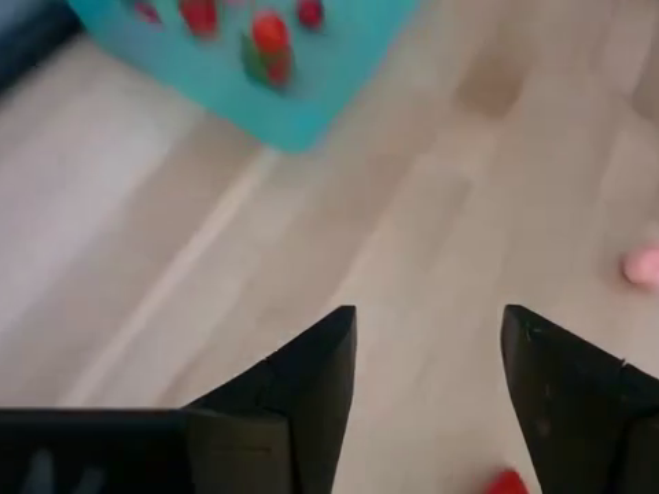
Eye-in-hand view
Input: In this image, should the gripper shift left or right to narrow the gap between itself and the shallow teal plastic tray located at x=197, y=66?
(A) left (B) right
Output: (A) left
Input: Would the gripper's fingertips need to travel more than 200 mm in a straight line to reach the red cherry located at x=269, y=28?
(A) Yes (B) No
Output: (A) Yes
